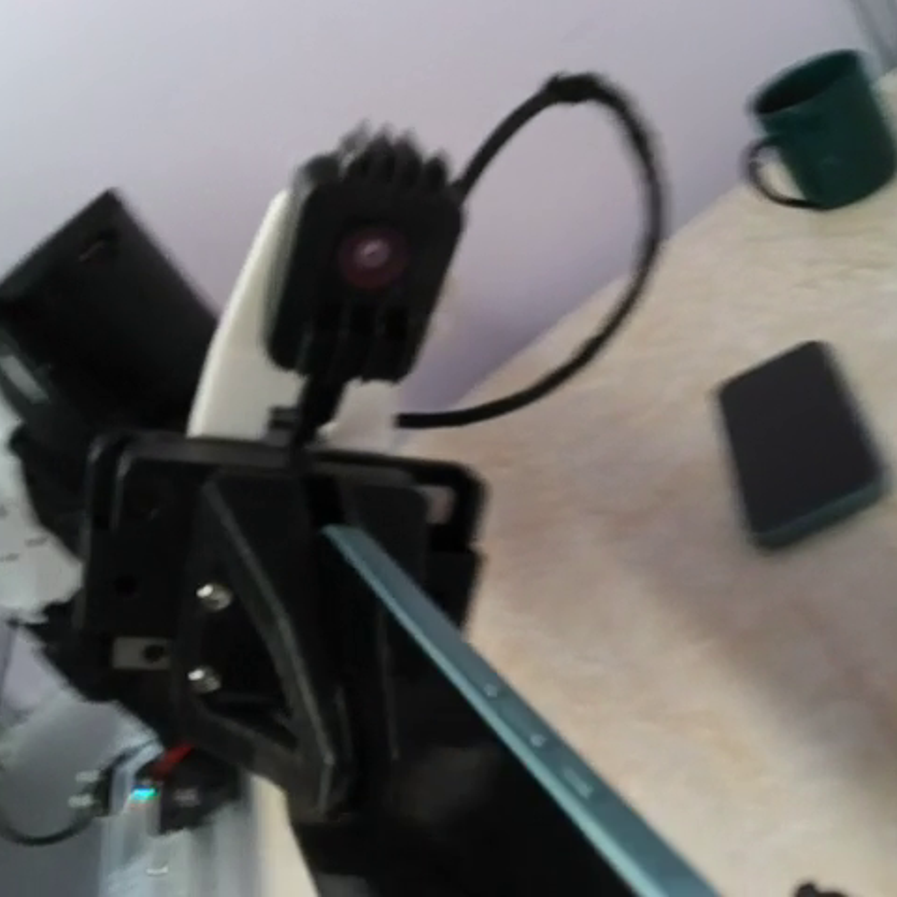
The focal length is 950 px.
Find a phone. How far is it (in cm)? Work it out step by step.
Location: (802, 449)
Endpoints: (734, 473), (859, 413)
Span in pixels = √((859 − 734)² + (473 − 413)²) = 139 px
Real span ≈ 7.0 cm
Distance = focal length × real span / span in pixels = 950 × 7.0 / 139 = 47.8 cm
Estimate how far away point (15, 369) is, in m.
0.271
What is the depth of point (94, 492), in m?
0.208
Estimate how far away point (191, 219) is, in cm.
70.8
